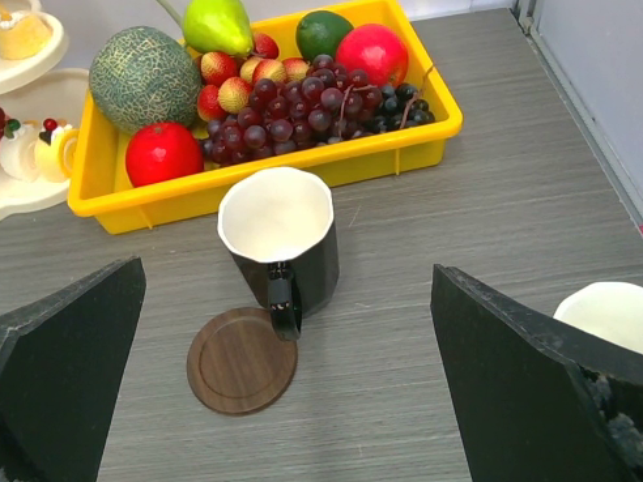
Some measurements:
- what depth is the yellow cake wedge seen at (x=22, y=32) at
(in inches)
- 18.9 in.
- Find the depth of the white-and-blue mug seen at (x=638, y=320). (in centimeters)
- 29.8 cm.
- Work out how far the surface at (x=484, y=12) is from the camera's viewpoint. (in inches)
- 26.2 in.
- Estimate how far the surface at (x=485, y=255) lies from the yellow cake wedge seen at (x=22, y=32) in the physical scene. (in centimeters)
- 49.1 cm.
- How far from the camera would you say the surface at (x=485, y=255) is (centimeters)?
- 45.0 cm.
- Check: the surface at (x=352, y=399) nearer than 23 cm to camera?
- No.
